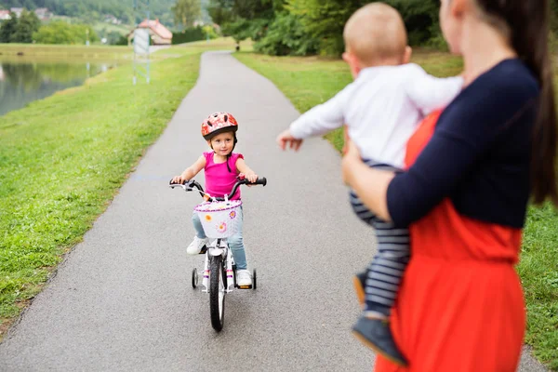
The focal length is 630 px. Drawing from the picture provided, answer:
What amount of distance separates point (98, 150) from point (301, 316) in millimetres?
7775

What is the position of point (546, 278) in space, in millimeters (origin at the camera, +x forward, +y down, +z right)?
(5203, 761, 2200)

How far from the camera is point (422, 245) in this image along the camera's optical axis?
1642mm

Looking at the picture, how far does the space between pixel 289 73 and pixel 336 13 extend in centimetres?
632

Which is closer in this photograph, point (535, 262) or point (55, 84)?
point (535, 262)

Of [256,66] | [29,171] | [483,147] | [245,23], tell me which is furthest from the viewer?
[245,23]

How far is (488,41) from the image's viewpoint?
1520mm

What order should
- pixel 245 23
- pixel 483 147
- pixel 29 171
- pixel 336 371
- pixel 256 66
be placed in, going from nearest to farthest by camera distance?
pixel 483 147
pixel 336 371
pixel 29 171
pixel 256 66
pixel 245 23

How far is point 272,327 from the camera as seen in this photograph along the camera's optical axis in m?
4.59

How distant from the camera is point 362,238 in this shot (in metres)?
6.48

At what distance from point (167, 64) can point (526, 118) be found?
41.1 m

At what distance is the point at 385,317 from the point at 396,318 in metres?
0.03

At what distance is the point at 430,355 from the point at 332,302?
3.34m

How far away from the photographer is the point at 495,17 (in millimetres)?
1500

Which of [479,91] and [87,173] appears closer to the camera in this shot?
[479,91]

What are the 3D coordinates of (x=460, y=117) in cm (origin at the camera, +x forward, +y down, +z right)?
(147, -16, 42)

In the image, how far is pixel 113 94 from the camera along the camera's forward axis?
77.5 ft

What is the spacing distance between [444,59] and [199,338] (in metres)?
25.4

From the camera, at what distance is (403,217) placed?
1.53 m

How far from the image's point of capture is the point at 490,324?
1.62 metres

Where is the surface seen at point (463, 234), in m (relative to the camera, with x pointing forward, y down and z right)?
(1.55, 0.12, 0.45)

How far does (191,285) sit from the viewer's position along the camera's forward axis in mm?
5379
